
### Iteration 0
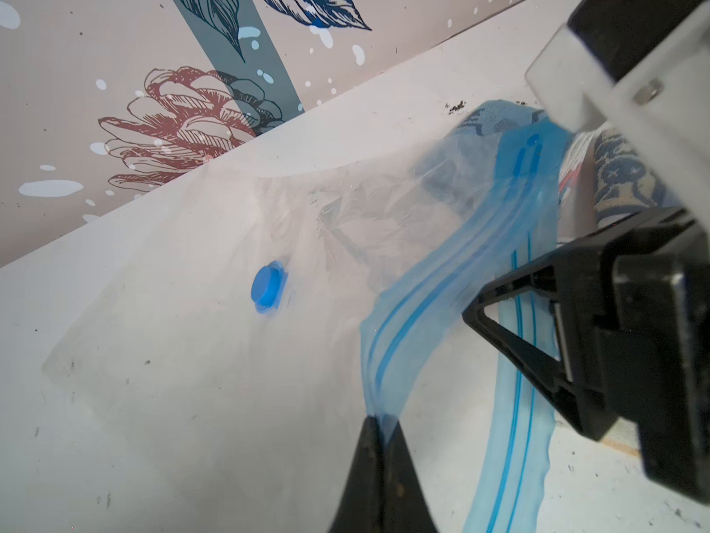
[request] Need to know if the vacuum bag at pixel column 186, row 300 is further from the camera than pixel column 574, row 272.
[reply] Yes.
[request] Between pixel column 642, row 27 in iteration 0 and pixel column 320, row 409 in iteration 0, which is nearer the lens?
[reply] Pixel column 642, row 27 in iteration 0, I think.

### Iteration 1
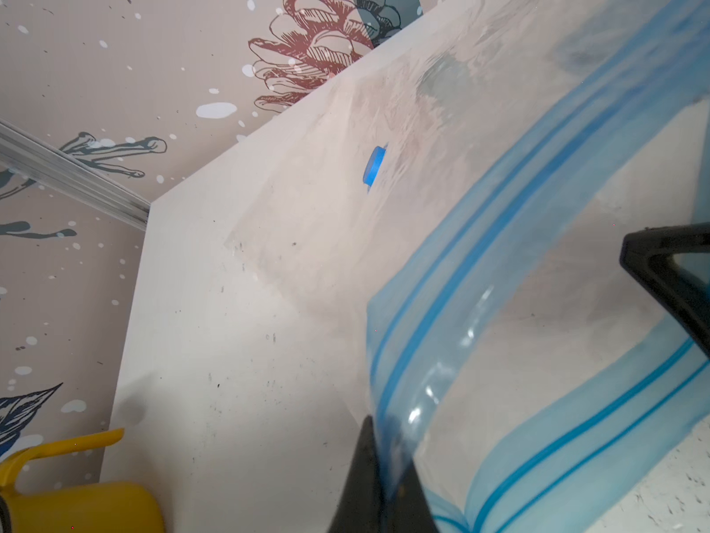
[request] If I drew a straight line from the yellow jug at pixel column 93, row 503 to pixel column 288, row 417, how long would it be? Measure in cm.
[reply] About 18.9 cm apart.
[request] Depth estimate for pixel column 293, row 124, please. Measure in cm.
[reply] 48.6 cm from the camera.
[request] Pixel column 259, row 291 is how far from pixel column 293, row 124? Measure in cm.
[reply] Somewhere around 26.2 cm.

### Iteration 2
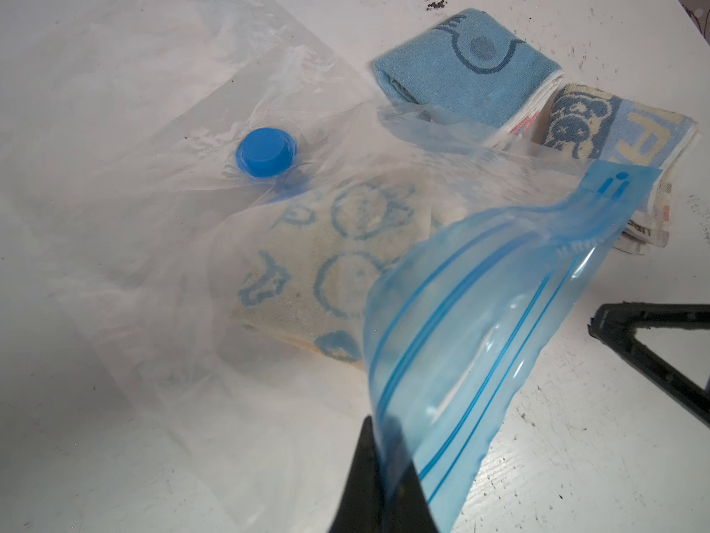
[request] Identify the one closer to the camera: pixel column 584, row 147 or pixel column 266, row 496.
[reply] That's pixel column 266, row 496.
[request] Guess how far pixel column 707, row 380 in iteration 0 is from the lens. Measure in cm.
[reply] 7.2 cm, roughly.

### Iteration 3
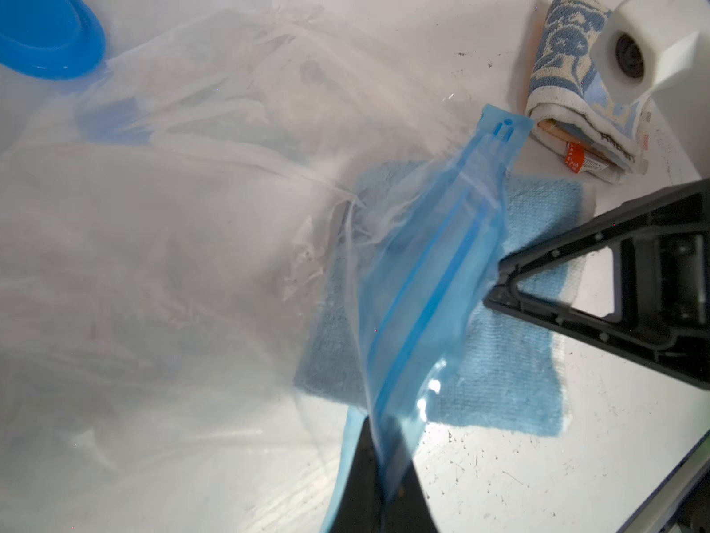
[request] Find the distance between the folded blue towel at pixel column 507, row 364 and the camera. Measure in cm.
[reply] It's roughly 12.3 cm from the lens.
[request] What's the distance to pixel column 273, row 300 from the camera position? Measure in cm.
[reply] About 19.2 cm.
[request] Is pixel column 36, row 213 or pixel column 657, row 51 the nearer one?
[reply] Pixel column 657, row 51 is the nearer one.
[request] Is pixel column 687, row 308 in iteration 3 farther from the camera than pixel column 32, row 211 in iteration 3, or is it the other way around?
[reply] Probably pixel column 32, row 211 in iteration 3.
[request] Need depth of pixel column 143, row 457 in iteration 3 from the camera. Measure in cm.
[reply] About 16.9 cm from the camera.
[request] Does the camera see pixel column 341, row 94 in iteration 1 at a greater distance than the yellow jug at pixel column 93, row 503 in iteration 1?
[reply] Yes.
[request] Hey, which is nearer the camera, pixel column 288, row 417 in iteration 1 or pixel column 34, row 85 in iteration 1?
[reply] Pixel column 288, row 417 in iteration 1 is nearer.
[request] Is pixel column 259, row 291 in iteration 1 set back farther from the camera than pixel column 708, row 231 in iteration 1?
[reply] Yes.
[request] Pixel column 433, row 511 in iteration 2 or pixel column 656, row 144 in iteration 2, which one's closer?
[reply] It's pixel column 433, row 511 in iteration 2.
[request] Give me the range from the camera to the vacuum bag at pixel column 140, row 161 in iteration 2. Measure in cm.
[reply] 27.6 cm, roughly.
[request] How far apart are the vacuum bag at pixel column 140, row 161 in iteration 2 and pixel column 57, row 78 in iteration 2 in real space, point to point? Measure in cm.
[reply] The distance is about 11.4 cm.
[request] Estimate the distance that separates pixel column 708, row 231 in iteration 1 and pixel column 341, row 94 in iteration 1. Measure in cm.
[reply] Around 45.2 cm.
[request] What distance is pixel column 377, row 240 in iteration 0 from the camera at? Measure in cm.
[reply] Roughly 32.7 cm from the viewpoint.
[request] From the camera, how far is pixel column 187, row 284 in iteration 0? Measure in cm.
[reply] Its depth is about 37.2 cm.
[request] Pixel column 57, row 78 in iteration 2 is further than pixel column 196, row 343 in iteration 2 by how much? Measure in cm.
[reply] About 5.1 cm.
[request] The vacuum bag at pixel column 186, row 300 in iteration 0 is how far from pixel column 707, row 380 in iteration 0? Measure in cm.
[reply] It's about 40.6 cm.
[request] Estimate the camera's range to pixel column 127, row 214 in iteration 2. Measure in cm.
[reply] It's roughly 26.4 cm from the lens.
